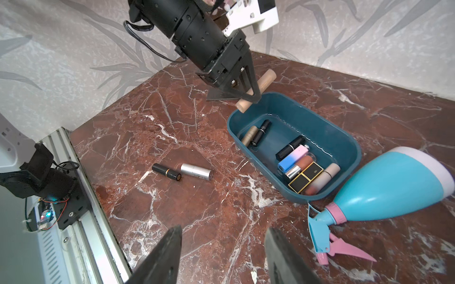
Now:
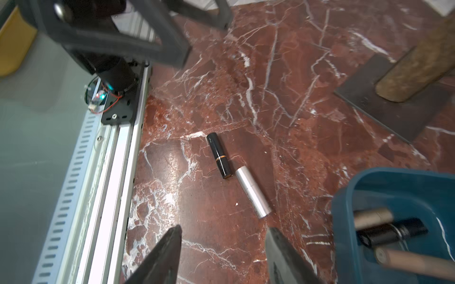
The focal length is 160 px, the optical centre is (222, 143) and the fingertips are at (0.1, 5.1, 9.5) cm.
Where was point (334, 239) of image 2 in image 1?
[246, 156]
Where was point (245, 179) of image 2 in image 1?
[189, 168]
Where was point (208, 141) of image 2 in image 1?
[155, 170]
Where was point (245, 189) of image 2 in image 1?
[192, 173]
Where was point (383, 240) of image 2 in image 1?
[259, 137]
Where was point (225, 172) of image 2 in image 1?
[176, 176]
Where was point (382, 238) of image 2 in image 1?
[258, 137]
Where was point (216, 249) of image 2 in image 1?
[198, 217]
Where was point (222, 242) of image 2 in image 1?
[199, 211]
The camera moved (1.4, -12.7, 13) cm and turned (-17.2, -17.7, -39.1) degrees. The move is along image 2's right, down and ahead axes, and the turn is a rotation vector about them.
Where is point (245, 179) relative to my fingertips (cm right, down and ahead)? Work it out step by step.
Match in image 1: (189, 168)
Lens distortion: small
Corrected for the turn = (189, 168) rotated by (17.2, 17.7, 39.1) degrees = (243, 113)
Disparity in y = 113 - 179 = -66 px
Pixels from centre = 113 - 143 = -30 px
Depth = (focal length · move down - pixels from centre · move ahead) / disparity = (160 · (-12.7) - (-30) · 13) / (-66) = (-2032 - (-390)) / (-66) = -1642 / (-66) = 24.9 cm
Right of the camera ≈ 3.6 cm
Down from the camera ≈ 5.3 cm
Offset = (right, down, depth) - fingertips = (3.6, 5.3, 24.9) - (0.1, 5.1, 9.5) = (3.5, 0.2, 15.4) cm
If I closed now, would that point be between the fingertips? no
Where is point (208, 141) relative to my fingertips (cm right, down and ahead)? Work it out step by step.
Match in image 1: (155, 170)
Lens distortion: small
Corrected for the turn = (155, 170) rotated by (17.2, 17.7, 39.1) degrees = (217, 94)
Disparity in y = 94 - 141 = -47 px
Pixels from centre = 94 - 143 = -49 px
Depth = (focal length · move down - pixels from centre · move ahead) / disparity = (160 · (-12.7) - (-49) · 13) / (-47) = (-2032 - (-637)) / (-47) = -1395 / (-47) = 29.7 cm
Right of the camera = (x - centre x) · depth / focal length = (208 - 222) · 29.7 / 160 = -2.6 cm
Down from the camera = (y - centre y) · depth / focal length = (141 - 143) · 29.7 / 160 = -0.4 cm
Offset = (right, down, depth) - fingertips = (-2.6, -0.4, 29.7) - (0.1, 5.1, 9.5) = (-2.7, -5.5, 20.2) cm
If I closed now, would that point be between the fingertips? no
